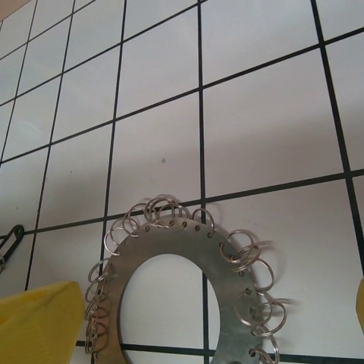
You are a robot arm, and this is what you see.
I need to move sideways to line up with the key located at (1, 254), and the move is 9 inches to the left.
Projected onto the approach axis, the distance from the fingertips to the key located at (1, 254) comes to 7 inches.
